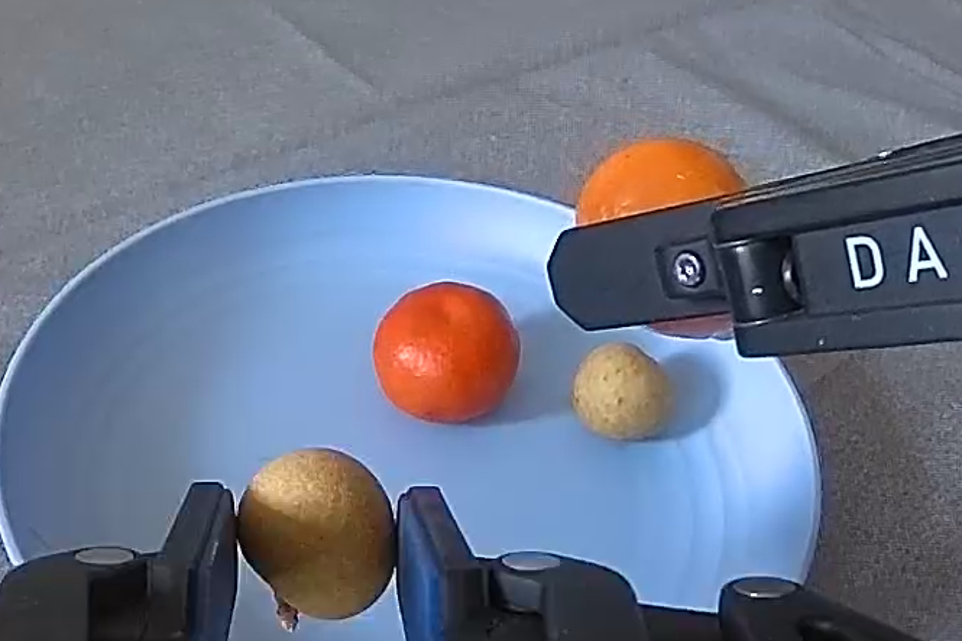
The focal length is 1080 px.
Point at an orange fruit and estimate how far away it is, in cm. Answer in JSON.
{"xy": [443, 347], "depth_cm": 26.9}
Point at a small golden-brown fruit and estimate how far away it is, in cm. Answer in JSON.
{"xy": [316, 517], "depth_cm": 13.8}
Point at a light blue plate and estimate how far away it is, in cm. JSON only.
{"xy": [210, 347], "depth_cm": 29.8}
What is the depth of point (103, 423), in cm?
26.8
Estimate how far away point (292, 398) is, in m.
0.288
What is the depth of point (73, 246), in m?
0.344
